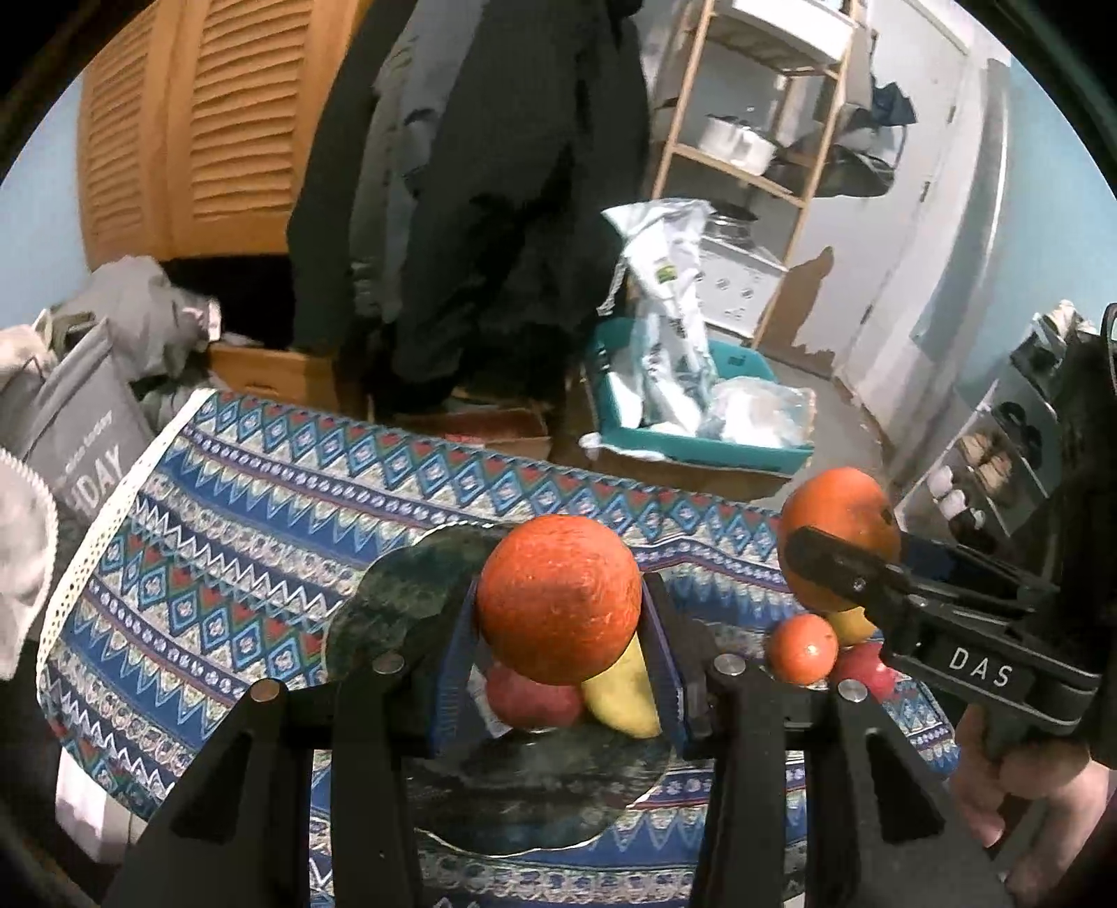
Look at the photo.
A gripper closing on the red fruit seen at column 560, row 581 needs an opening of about 4 centimetres.
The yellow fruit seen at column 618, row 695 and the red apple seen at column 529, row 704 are 5 centimetres apart.
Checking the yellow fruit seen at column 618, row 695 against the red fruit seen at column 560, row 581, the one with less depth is the red fruit.
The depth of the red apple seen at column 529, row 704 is 23 centimetres.
